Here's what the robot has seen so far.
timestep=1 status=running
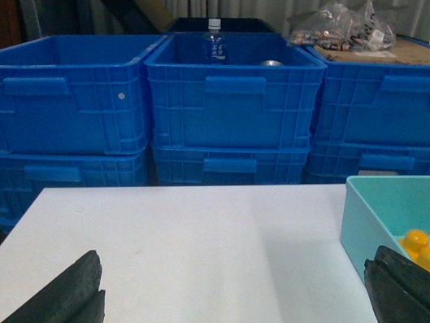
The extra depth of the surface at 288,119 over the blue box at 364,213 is 9.0 inches.
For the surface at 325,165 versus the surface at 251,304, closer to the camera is the surface at 251,304.
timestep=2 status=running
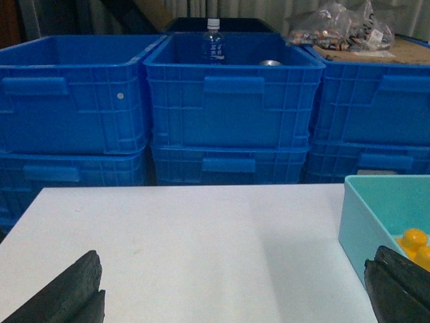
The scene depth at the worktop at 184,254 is 17.7 inches.
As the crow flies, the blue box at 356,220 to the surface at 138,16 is 48.2 inches.
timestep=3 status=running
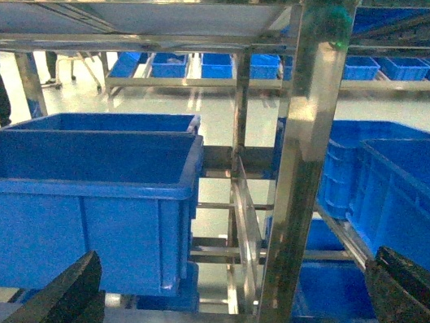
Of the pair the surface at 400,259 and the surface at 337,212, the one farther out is the surface at 337,212.
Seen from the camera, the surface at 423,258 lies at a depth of 16.7 inches.
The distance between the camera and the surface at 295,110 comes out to 10.5 inches.
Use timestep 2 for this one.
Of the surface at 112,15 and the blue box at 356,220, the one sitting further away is the surface at 112,15.
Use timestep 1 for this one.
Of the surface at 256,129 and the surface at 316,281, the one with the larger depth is the surface at 256,129.
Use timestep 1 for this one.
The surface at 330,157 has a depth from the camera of 27.3 inches.
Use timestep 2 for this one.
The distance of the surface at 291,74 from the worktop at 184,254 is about 13.9 inches.
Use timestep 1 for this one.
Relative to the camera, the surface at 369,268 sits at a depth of 4.1 inches.
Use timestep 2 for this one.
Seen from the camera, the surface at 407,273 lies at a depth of 3.3 inches.
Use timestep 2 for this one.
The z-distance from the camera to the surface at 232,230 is 19.6 inches.
